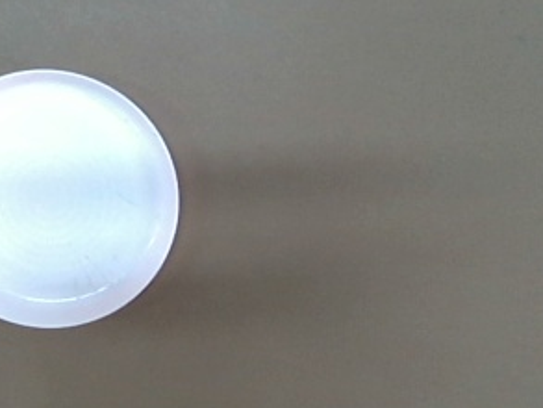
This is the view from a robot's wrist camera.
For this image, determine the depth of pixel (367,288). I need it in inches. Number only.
21.9
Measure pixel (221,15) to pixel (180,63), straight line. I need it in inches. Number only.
1.7
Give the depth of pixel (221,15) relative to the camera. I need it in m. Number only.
0.498
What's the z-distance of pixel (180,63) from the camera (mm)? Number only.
499
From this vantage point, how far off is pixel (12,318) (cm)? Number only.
49.9
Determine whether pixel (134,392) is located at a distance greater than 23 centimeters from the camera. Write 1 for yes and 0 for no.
1
